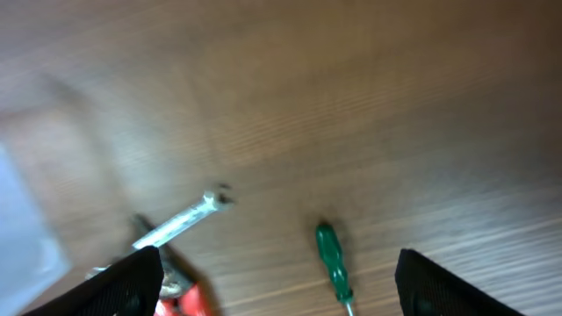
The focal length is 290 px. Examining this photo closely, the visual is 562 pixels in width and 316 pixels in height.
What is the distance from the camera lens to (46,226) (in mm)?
260

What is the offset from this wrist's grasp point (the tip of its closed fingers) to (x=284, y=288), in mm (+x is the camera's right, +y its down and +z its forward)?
(6, 81, 156)

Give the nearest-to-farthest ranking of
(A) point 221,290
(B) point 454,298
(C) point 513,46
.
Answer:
(B) point 454,298
(C) point 513,46
(A) point 221,290

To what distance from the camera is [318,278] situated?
247 millimetres

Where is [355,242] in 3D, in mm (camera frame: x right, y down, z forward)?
(65, 72, 239)

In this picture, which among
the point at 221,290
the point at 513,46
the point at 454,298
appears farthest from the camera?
the point at 221,290

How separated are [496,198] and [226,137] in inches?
8.71

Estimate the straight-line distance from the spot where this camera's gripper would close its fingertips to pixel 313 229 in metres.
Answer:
0.151

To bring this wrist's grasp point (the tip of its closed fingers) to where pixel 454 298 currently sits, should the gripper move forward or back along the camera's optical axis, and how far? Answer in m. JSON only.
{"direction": "back", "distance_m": 0.030}

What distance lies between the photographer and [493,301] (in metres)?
0.061

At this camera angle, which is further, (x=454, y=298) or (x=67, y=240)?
(x=67, y=240)

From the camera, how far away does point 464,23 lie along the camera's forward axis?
206 millimetres

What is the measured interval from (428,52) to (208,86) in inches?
6.69

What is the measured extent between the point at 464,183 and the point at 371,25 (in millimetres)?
143

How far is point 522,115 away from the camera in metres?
0.213

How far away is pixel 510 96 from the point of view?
0.212m

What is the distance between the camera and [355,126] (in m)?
0.224

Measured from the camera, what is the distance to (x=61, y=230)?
26.0cm

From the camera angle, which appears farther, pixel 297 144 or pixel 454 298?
pixel 297 144

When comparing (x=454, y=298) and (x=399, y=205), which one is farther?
(x=399, y=205)

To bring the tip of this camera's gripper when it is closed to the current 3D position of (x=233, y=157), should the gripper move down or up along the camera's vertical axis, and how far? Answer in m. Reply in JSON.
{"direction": "up", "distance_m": 0.034}

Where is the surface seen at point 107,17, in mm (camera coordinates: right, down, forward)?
(-137, -111, 226)

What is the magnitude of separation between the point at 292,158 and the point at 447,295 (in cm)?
17.0

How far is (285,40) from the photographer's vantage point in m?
0.218

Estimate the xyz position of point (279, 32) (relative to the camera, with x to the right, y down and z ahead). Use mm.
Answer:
(1, -95, 217)

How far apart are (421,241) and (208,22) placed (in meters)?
0.246

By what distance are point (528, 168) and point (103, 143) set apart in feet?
1.134
